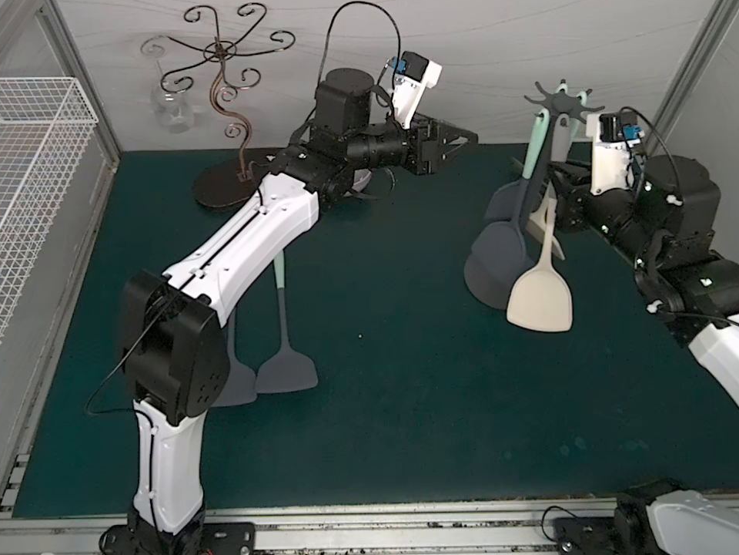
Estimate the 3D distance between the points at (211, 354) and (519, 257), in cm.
53.0
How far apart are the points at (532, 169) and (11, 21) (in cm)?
80.9
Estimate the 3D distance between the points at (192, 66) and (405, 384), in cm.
61.3
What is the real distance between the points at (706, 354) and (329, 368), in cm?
55.0
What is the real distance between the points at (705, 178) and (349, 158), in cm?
36.5
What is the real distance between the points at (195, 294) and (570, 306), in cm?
54.2
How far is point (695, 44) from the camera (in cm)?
106.1
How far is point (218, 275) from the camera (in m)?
0.522
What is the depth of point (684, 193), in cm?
51.3
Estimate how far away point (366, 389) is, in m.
0.897
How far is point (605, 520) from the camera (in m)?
0.768
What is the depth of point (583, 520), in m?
0.772
